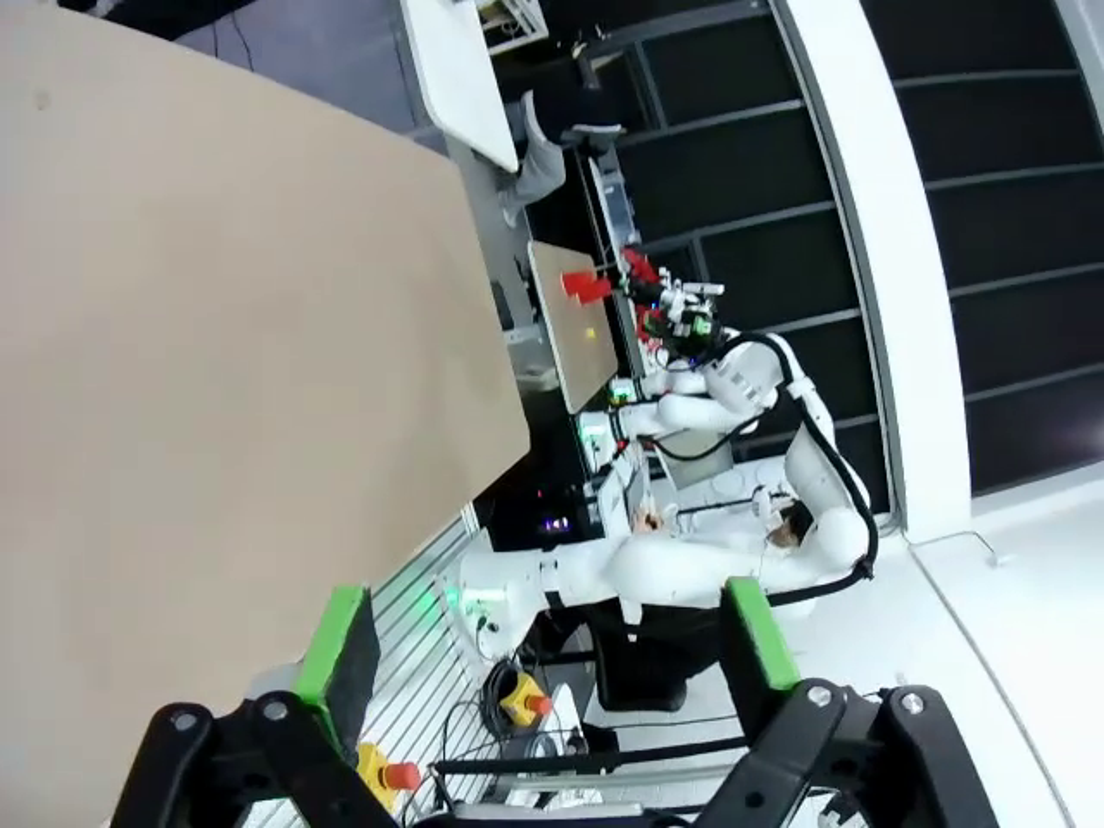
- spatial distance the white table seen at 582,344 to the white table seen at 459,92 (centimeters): 146.9
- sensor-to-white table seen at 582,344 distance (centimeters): 265.0
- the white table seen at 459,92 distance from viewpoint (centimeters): 128.3
